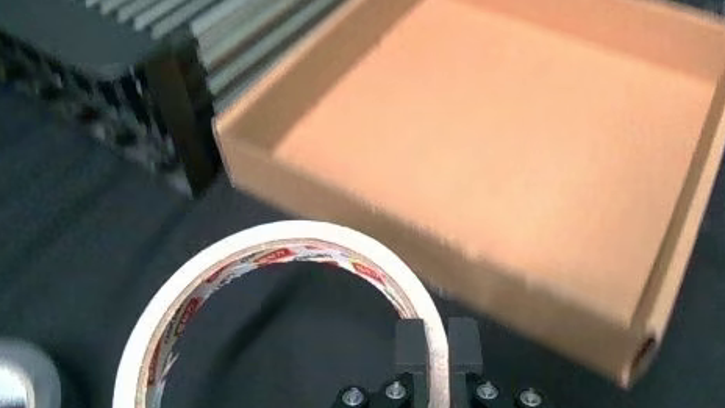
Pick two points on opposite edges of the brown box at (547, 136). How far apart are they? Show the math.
True size ≈ 20.0 cm
Edge pixels: (325, 23), (701, 215)
Size in pixels = √((701 - 325)² + (215 - 23)²) = 422 px
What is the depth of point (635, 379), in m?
0.231
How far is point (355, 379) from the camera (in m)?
0.232
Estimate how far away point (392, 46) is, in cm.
37.2
